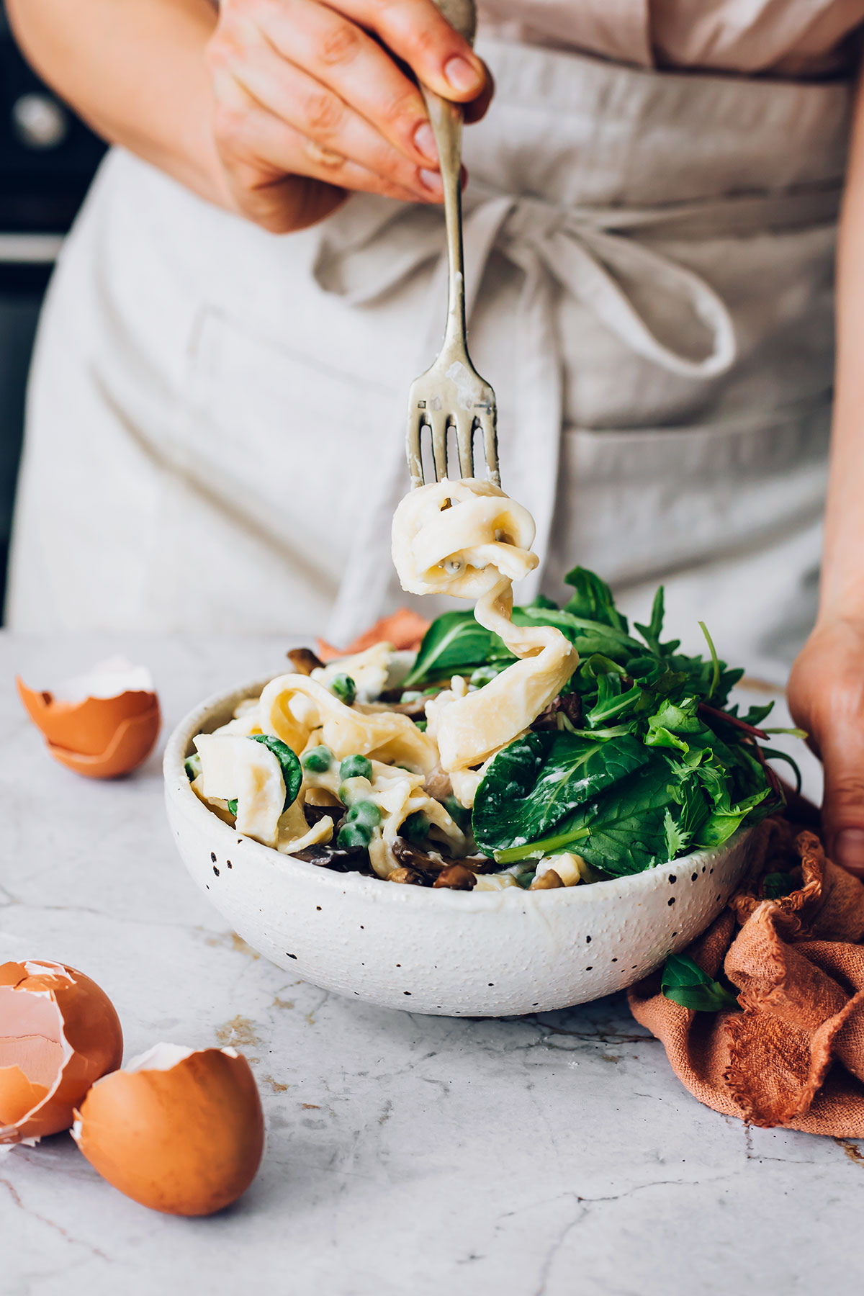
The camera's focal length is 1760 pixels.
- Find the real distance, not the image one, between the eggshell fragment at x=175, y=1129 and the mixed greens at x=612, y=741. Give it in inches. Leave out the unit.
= 6.6
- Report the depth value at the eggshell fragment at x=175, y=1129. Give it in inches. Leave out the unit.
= 17.2
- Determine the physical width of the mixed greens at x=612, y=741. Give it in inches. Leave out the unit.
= 4.5
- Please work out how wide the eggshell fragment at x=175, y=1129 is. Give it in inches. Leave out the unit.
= 1.9
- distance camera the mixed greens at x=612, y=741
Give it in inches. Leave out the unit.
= 20.3
